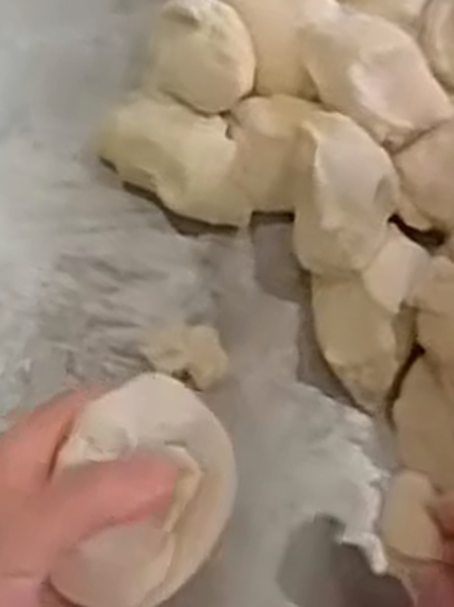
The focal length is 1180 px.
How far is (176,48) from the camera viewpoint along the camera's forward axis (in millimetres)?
471

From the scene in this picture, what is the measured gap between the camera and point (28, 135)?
0.50m

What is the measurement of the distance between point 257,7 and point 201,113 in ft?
0.20

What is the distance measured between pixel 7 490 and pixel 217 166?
167 millimetres

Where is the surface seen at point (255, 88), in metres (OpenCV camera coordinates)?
(0.013, -0.092, 0.503)

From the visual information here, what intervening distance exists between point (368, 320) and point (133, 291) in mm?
99

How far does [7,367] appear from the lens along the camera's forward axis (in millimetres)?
479

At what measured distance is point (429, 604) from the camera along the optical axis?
394mm

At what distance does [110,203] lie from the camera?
50.1cm

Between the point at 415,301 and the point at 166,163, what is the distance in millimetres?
112

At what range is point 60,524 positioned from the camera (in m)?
0.36

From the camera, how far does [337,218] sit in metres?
0.46

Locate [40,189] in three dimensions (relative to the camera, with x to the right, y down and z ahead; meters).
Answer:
(-0.079, -0.048, 0.496)

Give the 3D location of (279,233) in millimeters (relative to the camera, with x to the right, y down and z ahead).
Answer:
(22, -30, 506)

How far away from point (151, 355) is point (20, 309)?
58 mm

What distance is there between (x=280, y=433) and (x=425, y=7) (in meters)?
0.20

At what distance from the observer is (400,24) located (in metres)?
0.51

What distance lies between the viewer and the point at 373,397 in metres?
0.48
